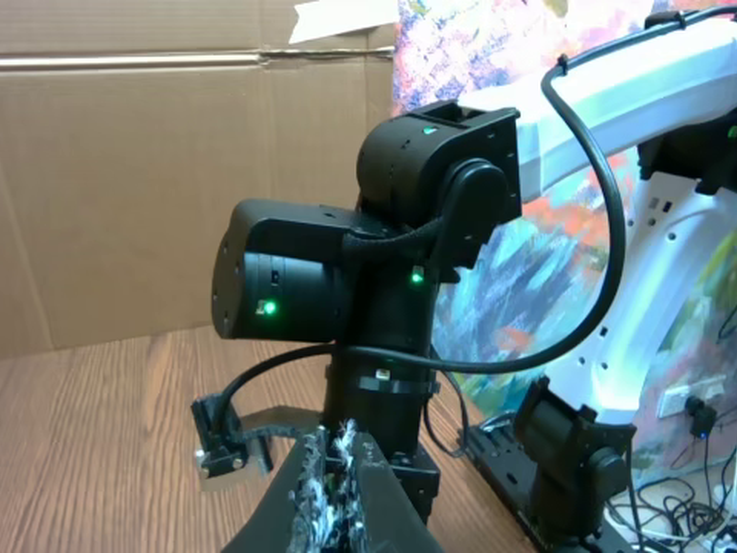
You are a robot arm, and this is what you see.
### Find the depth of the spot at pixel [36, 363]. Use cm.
Estimated at 76.1 centimeters.

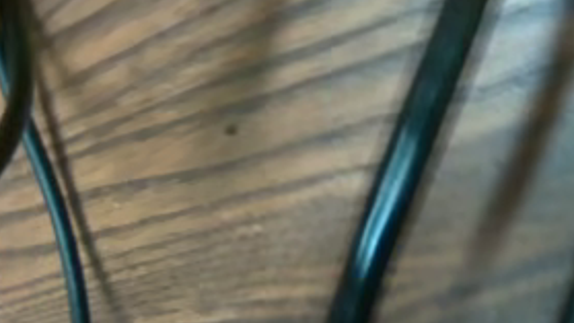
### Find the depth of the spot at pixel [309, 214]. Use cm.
Estimated at 12.5 centimeters.

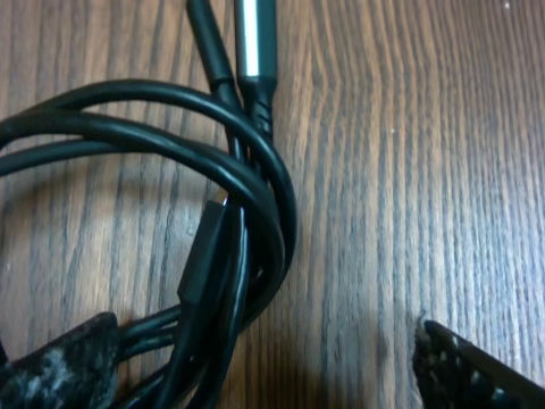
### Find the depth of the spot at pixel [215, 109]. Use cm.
Estimated at 8.1 centimeters.

